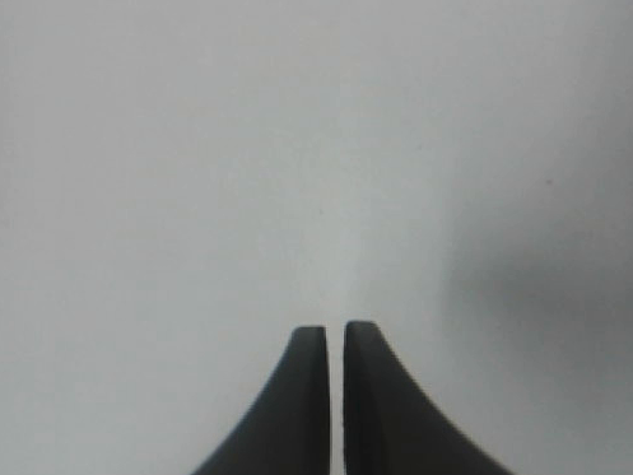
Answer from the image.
Q: what is distance between the surface at (265,256) and the surface at (468,60)
In cm, please. A rough figure will do.
A: 8
Q: What's the distance from my viewpoint to the surface at (265,256)? In cm, please. A rough figure will do.
A: 20
Q: What's the distance from my viewpoint to the surface at (176,400)? In cm, please. A rough figure will do.
A: 21
Q: What distance separates the surface at (624,163) from the camera? In cm, please. A rough figure will do.
A: 16
Q: Quick one: depth of the surface at (611,42)? In cm, please. A rough figure will do.
A: 16
